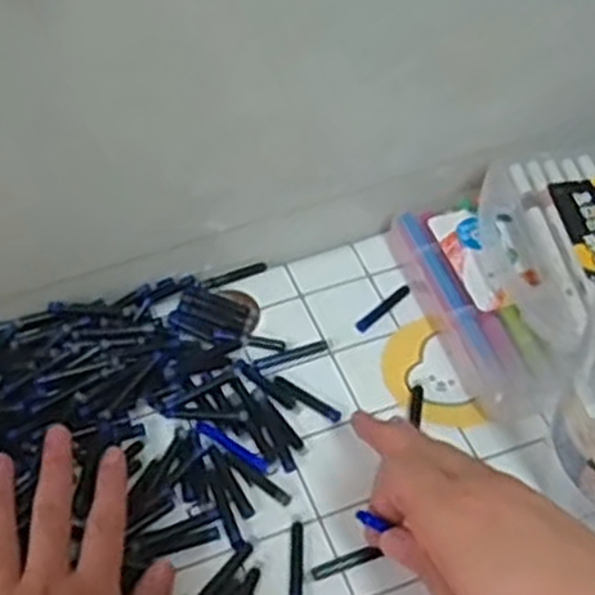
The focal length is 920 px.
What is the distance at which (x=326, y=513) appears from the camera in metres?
0.523

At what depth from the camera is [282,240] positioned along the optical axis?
0.627 meters

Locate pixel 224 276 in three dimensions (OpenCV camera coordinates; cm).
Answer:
(-5.0, -1.5, 62.7)

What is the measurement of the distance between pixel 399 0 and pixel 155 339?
0.254 metres

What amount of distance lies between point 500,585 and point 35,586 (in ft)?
0.706

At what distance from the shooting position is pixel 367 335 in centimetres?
60.0

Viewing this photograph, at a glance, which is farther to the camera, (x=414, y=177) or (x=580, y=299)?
(x=414, y=177)

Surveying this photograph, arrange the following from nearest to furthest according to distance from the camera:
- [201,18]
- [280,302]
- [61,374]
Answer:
1. [201,18]
2. [61,374]
3. [280,302]

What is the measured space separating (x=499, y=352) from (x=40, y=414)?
0.894 ft

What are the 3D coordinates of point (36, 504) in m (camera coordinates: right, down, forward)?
(-0.139, 0.109, 0.490)

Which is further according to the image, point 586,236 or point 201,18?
point 586,236

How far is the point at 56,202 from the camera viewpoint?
0.522 metres

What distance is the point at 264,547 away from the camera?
20.00 inches

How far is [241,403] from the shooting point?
1.841 feet

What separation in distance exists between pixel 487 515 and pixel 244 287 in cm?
26.7

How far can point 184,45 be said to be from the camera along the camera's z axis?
0.480 m

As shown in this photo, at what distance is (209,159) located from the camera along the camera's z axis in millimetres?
556

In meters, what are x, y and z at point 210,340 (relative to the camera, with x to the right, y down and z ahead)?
(-0.056, 0.027, 0.590)

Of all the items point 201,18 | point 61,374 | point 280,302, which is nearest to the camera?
point 201,18

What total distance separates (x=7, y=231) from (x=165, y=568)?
8.37 inches

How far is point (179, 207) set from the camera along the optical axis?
1.878ft

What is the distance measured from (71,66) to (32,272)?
0.152 metres

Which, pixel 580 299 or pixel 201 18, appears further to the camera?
pixel 580 299
